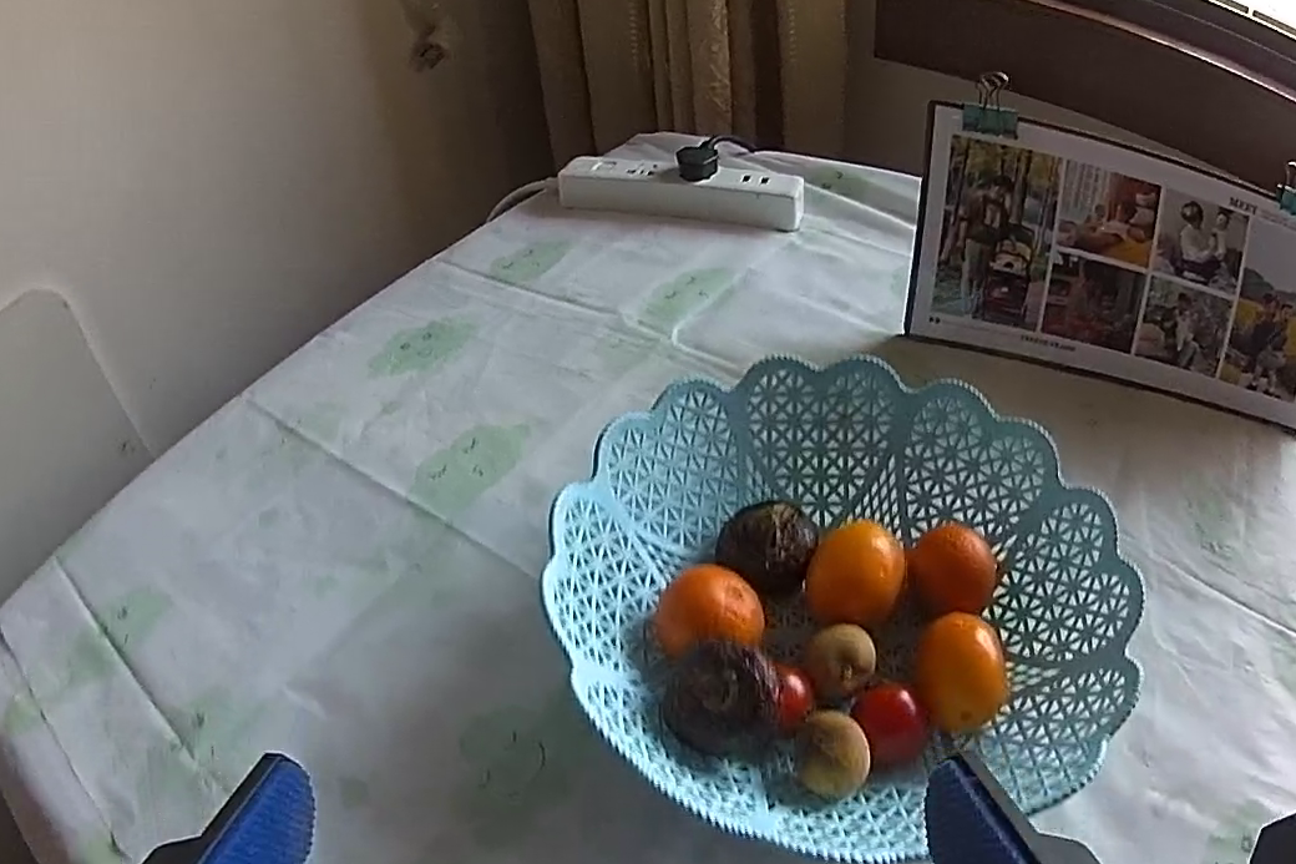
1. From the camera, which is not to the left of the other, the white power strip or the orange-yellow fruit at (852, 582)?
the orange-yellow fruit
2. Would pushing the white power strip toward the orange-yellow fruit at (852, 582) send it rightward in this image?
yes
